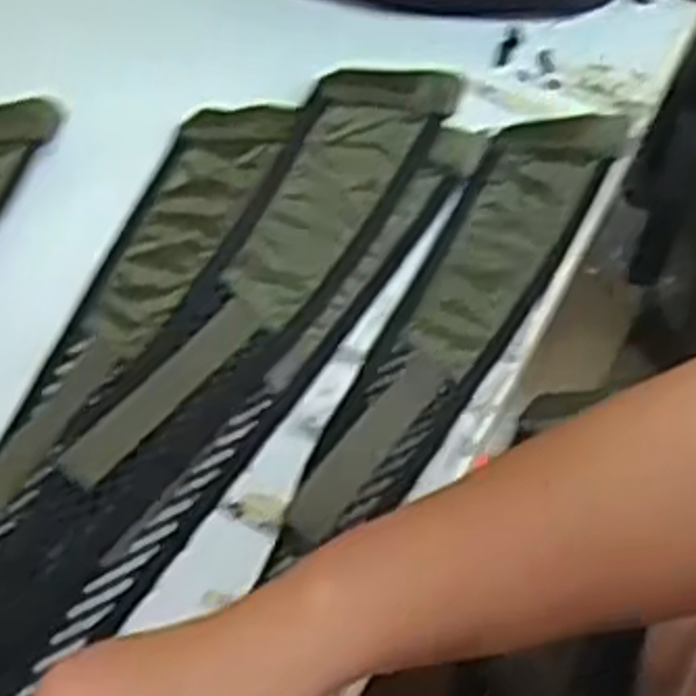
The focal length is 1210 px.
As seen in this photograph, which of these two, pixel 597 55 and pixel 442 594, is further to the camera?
pixel 597 55

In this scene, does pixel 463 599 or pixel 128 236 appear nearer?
pixel 463 599

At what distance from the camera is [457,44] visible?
0.77m

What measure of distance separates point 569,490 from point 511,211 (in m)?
0.27

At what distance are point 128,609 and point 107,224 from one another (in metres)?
0.26

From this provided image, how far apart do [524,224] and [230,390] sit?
18.6cm

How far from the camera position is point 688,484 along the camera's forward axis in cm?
41.2

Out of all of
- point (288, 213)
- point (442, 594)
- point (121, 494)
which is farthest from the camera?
point (288, 213)

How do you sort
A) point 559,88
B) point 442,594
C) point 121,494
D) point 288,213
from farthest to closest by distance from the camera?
point 559,88, point 288,213, point 121,494, point 442,594

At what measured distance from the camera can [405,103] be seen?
0.67m

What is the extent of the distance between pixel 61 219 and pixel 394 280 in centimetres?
20.1

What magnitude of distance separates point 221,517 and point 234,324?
0.326ft

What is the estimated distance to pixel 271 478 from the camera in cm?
57.4

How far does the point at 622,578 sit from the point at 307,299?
24.8cm

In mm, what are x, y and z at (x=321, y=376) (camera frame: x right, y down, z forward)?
(-13, 14, 592)

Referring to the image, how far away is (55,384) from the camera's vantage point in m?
0.60

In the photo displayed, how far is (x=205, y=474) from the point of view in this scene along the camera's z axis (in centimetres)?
56.8

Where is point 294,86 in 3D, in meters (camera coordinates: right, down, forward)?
(-0.037, -0.184, 0.851)

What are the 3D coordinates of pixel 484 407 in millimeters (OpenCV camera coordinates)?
(66, 29, 593)

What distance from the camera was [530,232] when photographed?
64.9 centimetres

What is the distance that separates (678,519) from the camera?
413 millimetres

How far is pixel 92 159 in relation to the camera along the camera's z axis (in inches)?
27.95

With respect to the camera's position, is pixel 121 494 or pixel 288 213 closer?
pixel 121 494
